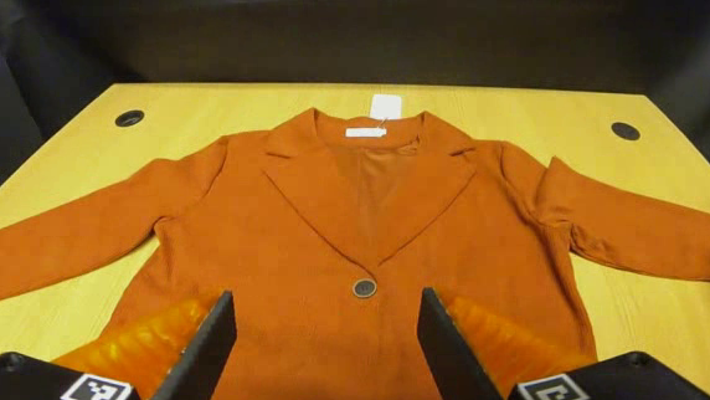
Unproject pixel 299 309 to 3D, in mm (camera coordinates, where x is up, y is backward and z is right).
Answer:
(-110, -332, -46)

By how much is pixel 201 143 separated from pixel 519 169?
426mm

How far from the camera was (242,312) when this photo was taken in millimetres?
331

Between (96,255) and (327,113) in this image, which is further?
(327,113)

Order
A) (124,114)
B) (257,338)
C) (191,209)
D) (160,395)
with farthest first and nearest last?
(124,114) > (191,209) > (257,338) > (160,395)

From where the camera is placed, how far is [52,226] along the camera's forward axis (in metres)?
0.388

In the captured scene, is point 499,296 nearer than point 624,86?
Yes

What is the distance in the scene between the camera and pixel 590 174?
45.0 cm

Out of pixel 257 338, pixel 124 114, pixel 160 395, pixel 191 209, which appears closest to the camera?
pixel 160 395

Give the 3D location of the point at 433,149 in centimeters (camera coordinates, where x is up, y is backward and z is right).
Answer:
(6.9, -48.0, 9.8)

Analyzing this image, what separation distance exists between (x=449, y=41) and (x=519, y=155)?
0.753 ft

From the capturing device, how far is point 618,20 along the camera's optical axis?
1.551 ft

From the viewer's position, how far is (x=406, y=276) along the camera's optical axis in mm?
355

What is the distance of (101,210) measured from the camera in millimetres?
415

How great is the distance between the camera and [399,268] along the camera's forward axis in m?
0.362

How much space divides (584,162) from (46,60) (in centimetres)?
95.6

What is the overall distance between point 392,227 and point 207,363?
0.305 m

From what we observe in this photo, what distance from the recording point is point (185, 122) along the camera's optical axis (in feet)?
1.851

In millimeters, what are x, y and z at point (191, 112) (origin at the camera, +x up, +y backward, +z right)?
(153, -585, -263)

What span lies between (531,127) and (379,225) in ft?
1.000

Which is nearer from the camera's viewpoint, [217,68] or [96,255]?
[96,255]

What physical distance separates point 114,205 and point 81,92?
424mm

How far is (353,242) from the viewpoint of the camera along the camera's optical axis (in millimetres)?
387
